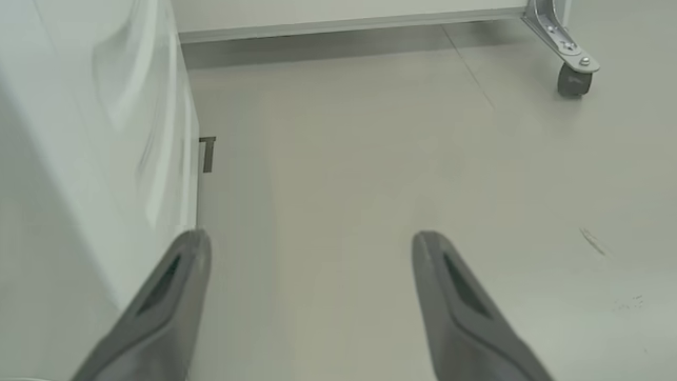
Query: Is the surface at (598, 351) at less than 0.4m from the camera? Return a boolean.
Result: false
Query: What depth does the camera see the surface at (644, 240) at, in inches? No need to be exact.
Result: Somewhere near 23in.
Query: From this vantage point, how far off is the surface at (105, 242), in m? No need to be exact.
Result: The camera is 0.27m from the surface at (105, 242).
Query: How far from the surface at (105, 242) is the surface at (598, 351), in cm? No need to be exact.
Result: 44cm or so.
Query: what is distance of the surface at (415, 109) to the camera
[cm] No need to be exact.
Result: 77cm.
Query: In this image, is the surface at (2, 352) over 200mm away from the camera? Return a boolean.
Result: true
